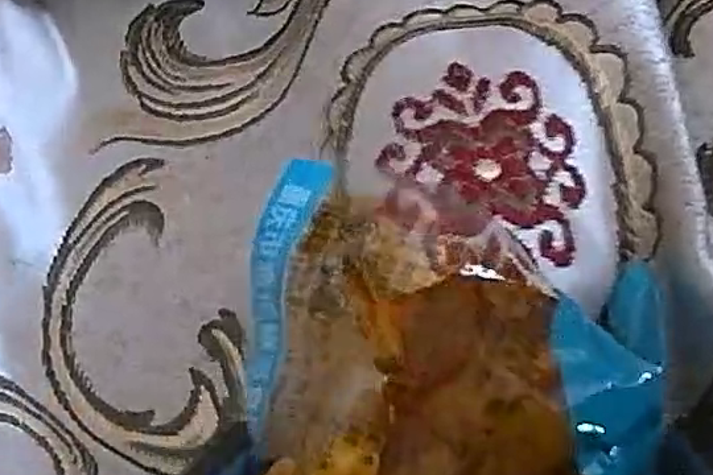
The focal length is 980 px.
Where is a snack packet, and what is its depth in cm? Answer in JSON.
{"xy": [461, 440], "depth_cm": 13.1}
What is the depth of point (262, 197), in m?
0.192
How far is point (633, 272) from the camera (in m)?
0.157
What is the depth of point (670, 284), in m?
0.157
